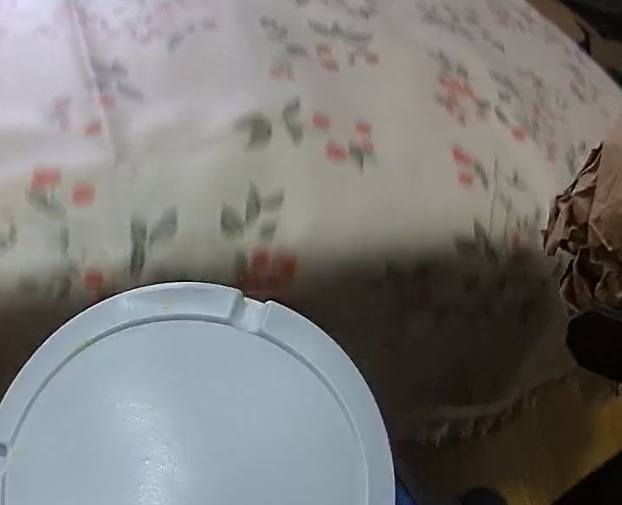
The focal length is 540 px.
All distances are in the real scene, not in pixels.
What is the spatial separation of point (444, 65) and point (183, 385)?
346 millimetres

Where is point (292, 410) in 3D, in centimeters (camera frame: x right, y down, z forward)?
(-0.3, 2.9, 9.8)

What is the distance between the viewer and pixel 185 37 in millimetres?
327

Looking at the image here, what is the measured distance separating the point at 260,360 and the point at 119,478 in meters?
0.04

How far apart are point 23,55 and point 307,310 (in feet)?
0.78

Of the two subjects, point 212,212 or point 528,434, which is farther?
point 528,434

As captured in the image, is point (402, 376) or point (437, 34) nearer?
point (402, 376)

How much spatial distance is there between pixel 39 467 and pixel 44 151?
0.639 ft

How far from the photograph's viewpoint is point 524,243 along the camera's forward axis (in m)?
0.29

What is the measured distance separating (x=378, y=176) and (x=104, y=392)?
20.6 centimetres

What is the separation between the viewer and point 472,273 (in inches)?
11.11

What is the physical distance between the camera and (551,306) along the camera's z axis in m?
0.33

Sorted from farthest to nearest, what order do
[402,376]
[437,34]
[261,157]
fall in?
[437,34] → [402,376] → [261,157]

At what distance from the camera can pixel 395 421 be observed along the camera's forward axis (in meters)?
0.40

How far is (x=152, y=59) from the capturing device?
0.30 m

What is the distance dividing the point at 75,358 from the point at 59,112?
0.673ft

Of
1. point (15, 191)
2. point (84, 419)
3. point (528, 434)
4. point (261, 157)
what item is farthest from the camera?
point (528, 434)

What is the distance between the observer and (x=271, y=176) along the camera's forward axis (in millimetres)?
254

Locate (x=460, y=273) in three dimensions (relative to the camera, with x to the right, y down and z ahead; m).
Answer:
(0.080, 0.010, 0.278)

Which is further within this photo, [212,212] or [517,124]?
[517,124]

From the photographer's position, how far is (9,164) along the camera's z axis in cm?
22.4

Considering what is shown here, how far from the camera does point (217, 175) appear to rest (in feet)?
0.81

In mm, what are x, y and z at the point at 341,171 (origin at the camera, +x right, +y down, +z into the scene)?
(16, -41, 269)
